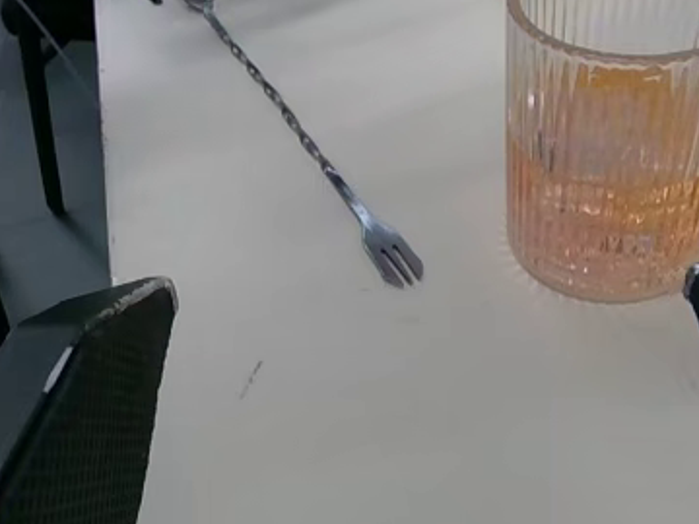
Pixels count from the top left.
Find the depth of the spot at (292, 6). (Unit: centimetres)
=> 40.1
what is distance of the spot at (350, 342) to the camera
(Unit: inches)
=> 10.2
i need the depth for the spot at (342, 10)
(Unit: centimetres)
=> 39.2
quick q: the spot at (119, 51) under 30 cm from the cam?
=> nope
